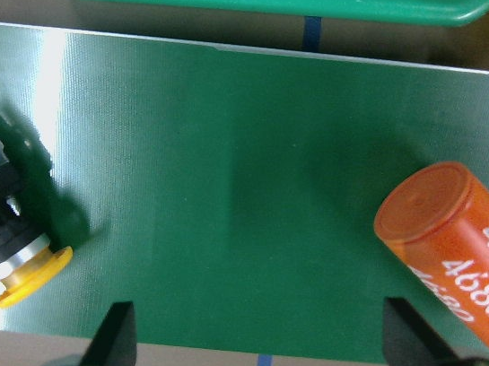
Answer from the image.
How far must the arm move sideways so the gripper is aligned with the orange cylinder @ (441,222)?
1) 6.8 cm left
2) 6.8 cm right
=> 2
